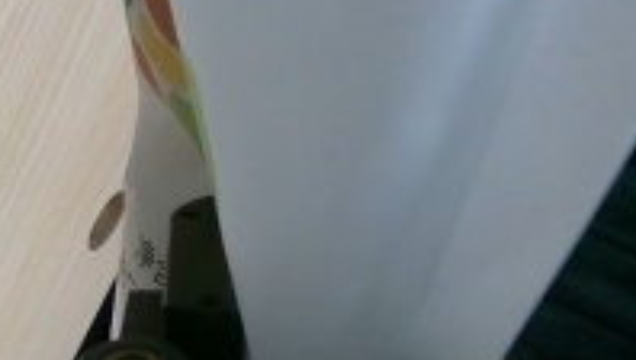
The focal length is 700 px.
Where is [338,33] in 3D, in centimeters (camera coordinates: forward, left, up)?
(6.1, -0.2, 1.2)

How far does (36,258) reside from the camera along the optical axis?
1.313 ft

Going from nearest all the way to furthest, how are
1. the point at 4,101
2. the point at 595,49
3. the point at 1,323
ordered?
the point at 595,49, the point at 4,101, the point at 1,323

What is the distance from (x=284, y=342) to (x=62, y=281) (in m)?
0.419

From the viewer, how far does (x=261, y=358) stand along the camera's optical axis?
80 mm

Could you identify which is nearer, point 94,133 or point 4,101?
point 4,101

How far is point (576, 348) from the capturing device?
2.049 m

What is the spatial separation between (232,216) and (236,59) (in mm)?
17

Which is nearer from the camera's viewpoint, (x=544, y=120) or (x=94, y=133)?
(x=544, y=120)

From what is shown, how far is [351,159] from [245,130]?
1.2 centimetres

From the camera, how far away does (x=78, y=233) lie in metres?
0.447

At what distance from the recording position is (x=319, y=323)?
0.073 meters

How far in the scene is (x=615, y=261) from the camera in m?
2.009

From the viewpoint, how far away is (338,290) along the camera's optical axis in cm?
7.1

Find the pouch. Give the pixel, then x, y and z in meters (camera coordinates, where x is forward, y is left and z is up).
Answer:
[425,69], at (0.059, -0.008, 0.009)

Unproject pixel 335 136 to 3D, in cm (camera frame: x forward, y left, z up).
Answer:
(6.5, -0.1, 0.4)

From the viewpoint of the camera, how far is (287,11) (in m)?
0.063
